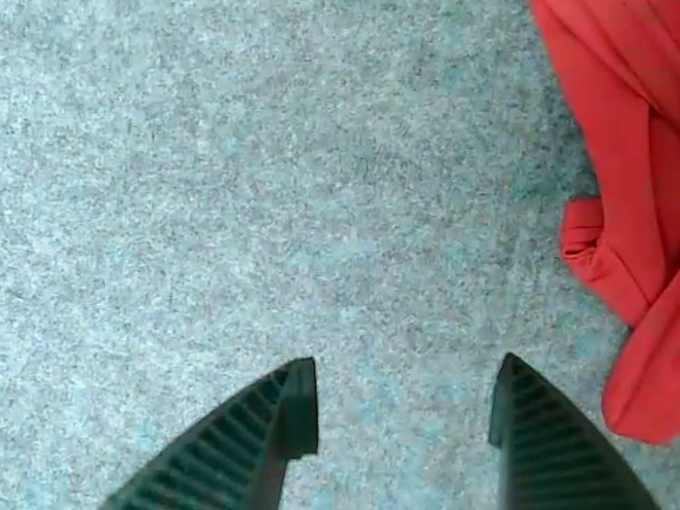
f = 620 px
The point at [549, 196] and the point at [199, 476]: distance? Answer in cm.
19.6 centimetres
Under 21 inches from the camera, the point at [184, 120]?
yes
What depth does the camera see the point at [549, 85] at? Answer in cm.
24.7 centimetres
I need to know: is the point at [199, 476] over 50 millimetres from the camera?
yes
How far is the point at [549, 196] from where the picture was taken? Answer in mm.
250 millimetres
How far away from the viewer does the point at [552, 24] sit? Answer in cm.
23.9 centimetres
